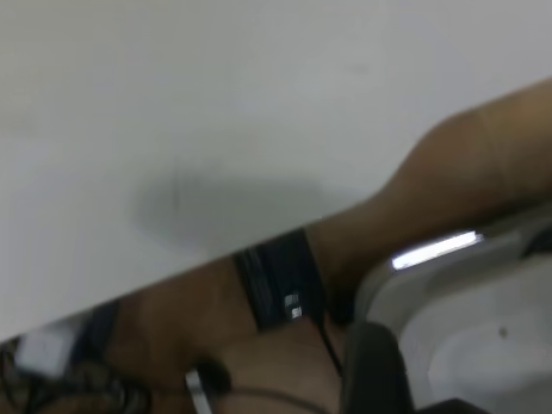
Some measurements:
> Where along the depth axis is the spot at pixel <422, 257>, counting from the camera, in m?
0.888 meters.
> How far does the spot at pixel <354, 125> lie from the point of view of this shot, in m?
0.370 meters.
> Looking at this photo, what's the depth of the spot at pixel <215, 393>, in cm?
117.8 centimeters.
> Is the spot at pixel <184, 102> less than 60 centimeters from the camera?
Yes.
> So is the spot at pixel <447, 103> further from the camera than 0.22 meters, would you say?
Yes.
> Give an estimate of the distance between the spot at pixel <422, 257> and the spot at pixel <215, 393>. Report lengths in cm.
46.6 centimeters.
